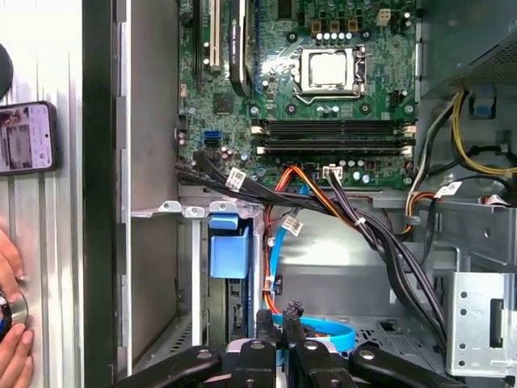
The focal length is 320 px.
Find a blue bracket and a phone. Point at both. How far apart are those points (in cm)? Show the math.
Blue bracket: at (230, 234), depth ≈ 20.2 cm
Phone: at (27, 124), depth ≈ 36.2 cm
Difference across the image ≈ 26.9 cm
Depth difference = 36.2 - 20.2 = 16.0 cm
Distance = √(difference across the image² + depth difference²) = √(26.9² + 16.0²) = 31.3 cm
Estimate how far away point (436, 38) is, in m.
0.298
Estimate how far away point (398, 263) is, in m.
0.243
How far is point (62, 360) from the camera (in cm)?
38.0
